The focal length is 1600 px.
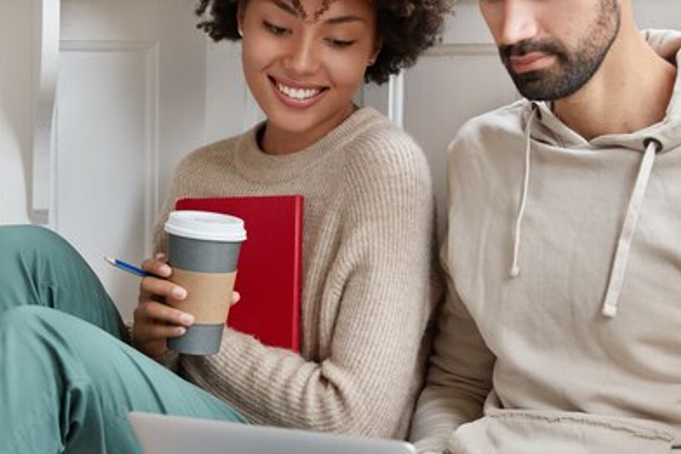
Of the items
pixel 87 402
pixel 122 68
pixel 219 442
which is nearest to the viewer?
pixel 219 442

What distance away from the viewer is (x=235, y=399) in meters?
1.96

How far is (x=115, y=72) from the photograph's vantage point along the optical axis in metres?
2.43

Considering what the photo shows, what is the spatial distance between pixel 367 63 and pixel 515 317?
47cm

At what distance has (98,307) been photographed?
2053 millimetres

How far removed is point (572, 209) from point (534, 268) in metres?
0.08

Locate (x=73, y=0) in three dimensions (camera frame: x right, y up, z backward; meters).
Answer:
(-0.40, 0.34, -2.39)

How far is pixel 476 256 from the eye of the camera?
1.89 metres

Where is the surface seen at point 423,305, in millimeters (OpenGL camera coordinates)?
(100, -95, -1950)

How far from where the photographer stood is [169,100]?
8.04ft

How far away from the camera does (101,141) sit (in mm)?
2446

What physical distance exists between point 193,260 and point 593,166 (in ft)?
1.50

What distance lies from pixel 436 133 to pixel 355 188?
11.9 inches

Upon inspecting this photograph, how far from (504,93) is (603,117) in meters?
0.39

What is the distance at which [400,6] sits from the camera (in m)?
2.06

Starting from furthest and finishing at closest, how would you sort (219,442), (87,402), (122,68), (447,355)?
1. (122,68)
2. (447,355)
3. (87,402)
4. (219,442)

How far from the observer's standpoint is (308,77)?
2.06 m

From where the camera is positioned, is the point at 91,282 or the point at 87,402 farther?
the point at 91,282

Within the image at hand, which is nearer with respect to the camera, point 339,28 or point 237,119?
point 339,28

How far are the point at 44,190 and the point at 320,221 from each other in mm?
565

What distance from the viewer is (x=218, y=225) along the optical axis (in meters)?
1.74

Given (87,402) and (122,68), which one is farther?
(122,68)

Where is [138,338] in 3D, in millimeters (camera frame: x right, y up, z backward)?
(-247, -136, -1938)
